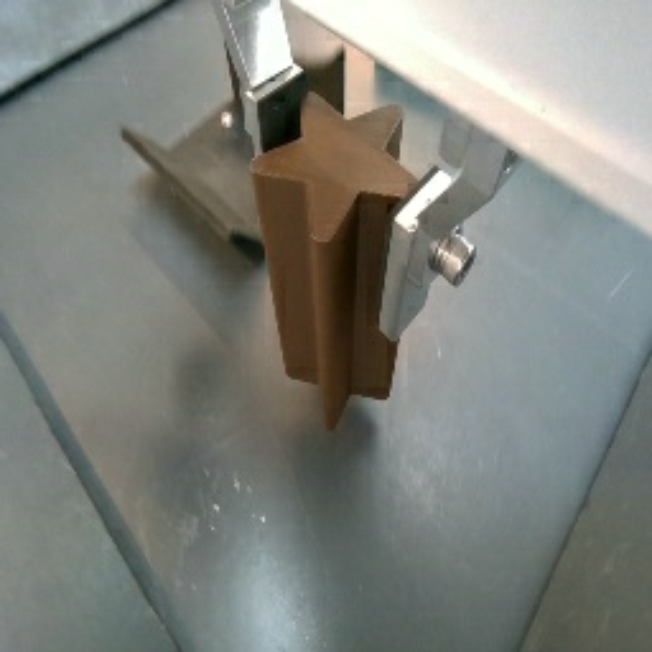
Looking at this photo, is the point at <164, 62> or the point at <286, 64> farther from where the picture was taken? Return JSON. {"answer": "point at <164, 62>"}
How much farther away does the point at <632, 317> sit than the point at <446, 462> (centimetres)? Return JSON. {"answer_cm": 3.2}
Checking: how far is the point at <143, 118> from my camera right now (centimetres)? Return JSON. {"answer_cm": 34.7}
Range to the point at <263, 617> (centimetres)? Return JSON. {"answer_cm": 17.9}
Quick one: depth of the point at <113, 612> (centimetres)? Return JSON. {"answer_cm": 16.6}
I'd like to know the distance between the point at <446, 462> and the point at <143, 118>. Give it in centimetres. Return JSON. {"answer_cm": 32.4}
